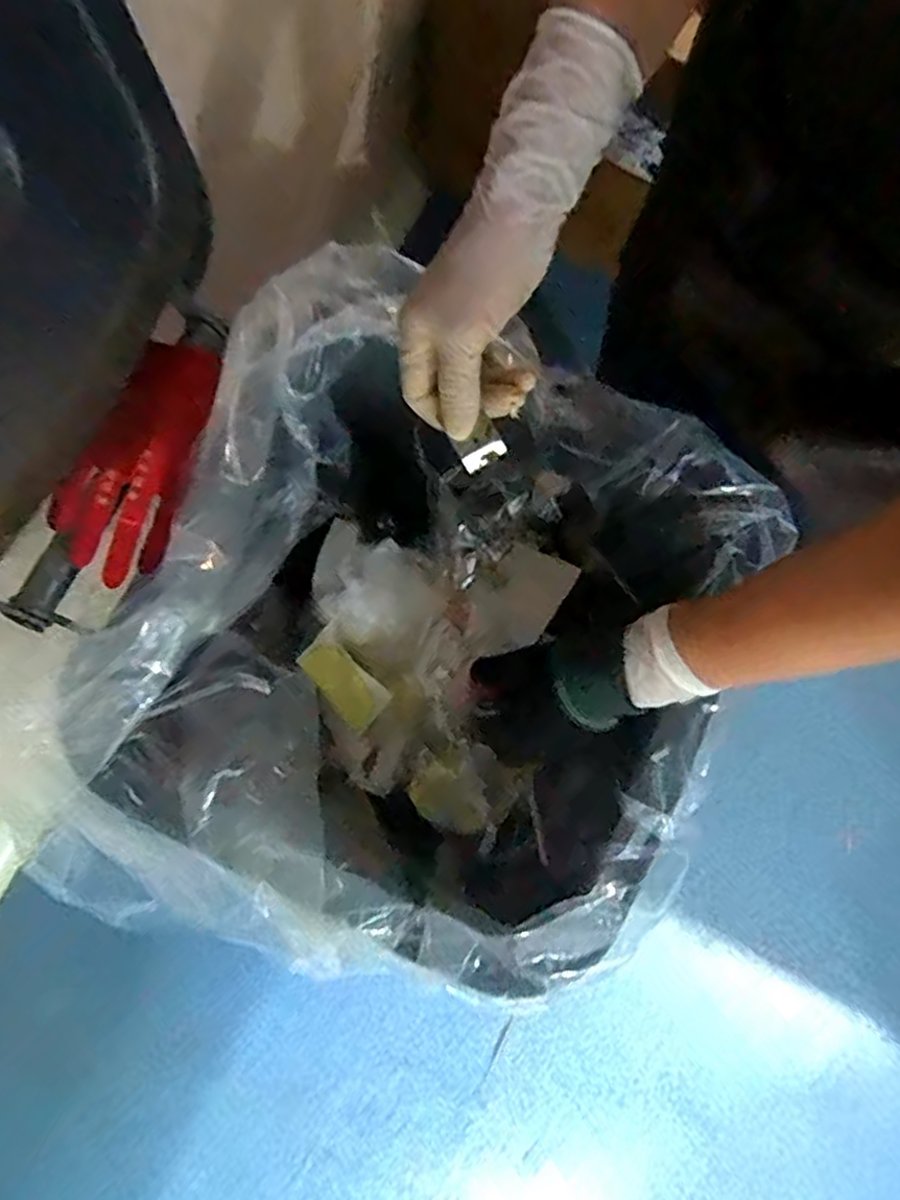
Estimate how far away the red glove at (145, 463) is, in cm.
49.1
